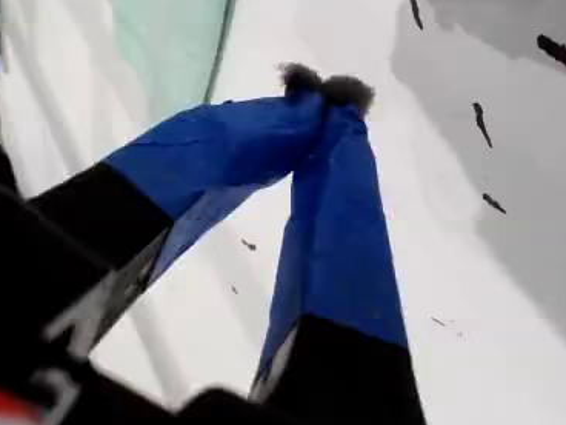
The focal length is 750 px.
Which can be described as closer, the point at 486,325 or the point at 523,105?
the point at 523,105

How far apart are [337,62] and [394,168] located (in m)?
0.031

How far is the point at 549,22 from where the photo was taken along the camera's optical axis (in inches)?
5.00

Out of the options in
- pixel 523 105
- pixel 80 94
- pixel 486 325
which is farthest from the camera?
pixel 80 94

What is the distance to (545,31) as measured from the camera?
128 mm

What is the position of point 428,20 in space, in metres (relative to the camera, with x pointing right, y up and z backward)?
(0.030, 0.040, -0.154)

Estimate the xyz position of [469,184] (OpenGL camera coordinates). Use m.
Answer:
(0.040, 0.006, -0.159)

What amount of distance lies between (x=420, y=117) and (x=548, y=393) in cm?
6.4

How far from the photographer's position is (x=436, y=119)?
0.530 feet

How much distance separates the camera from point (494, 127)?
0.481ft

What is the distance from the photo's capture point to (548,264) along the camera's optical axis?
0.146m

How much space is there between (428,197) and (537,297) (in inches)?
1.35

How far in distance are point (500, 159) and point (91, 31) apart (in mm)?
285

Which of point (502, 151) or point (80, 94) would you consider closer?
point (502, 151)

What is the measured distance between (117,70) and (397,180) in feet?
0.723

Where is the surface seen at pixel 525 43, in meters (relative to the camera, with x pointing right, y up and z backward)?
(0.043, 0.030, -0.133)

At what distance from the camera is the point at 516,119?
0.141m

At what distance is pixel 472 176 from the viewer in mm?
157

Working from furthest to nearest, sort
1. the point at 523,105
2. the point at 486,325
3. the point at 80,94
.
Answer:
the point at 80,94
the point at 486,325
the point at 523,105

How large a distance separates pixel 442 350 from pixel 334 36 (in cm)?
8.2

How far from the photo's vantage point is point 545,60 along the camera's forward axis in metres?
0.131

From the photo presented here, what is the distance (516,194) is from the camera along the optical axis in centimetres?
14.8
